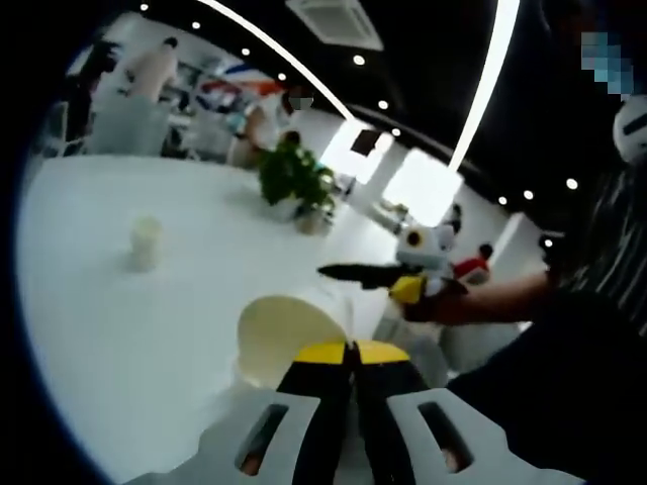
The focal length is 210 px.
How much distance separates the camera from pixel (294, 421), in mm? 46 millimeters
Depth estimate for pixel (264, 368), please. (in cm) 11.2 centimeters
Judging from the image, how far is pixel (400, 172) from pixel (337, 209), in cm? 417.9 centimeters
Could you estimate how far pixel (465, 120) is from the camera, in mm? 2748 millimeters
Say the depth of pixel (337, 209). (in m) 1.647 meters
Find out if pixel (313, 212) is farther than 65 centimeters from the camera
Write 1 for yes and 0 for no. 1
